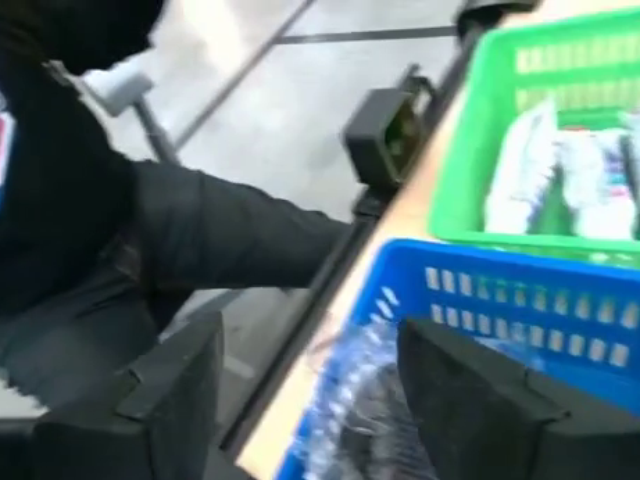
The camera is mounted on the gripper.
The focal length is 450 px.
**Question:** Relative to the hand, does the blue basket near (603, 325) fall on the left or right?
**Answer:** Right

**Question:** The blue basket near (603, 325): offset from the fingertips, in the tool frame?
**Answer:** Right 115 mm, down 28 mm, forward 49 mm

